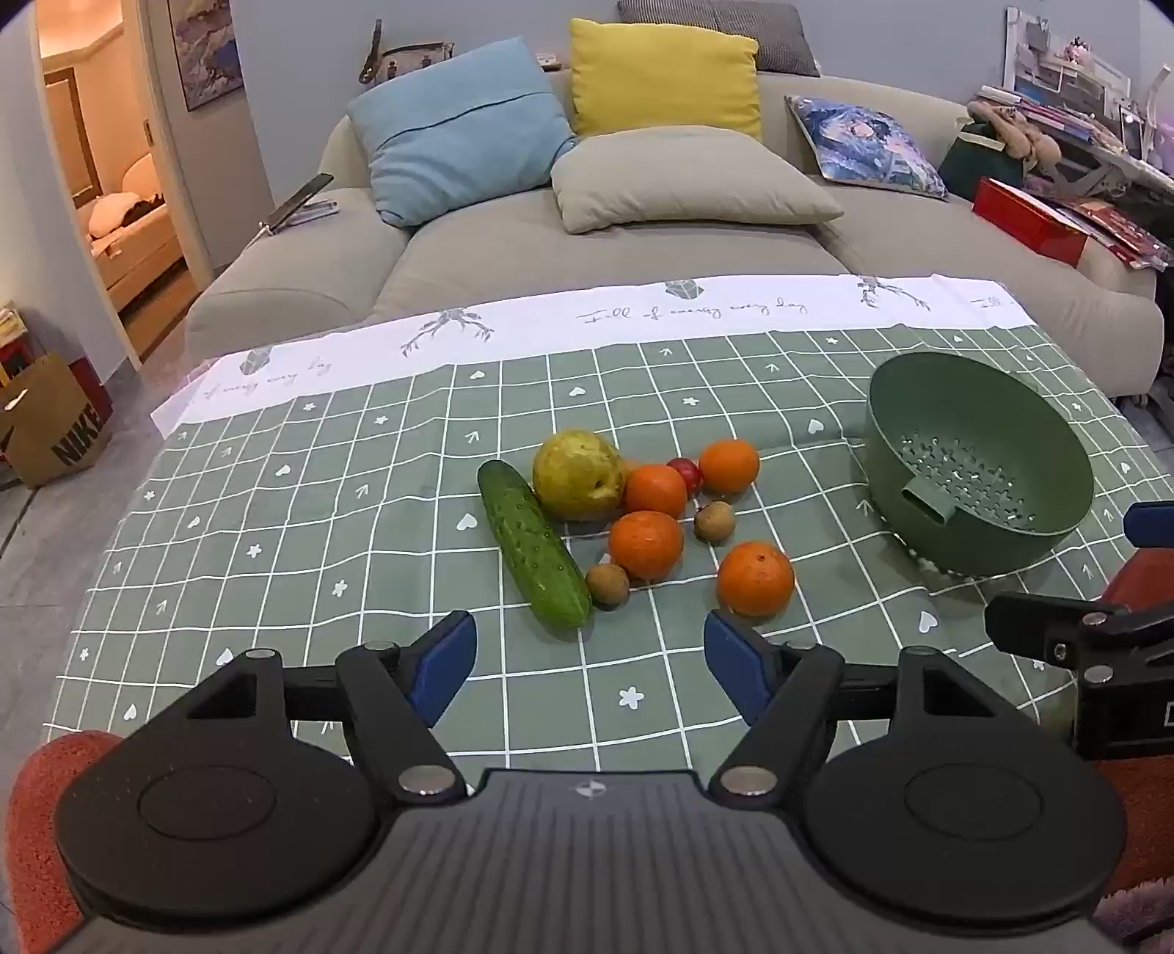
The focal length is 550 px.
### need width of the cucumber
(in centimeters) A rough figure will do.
roughly 4 centimeters

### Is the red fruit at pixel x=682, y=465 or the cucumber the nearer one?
The cucumber is closest.

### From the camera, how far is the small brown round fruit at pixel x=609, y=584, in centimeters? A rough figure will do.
Maybe 32 centimeters.

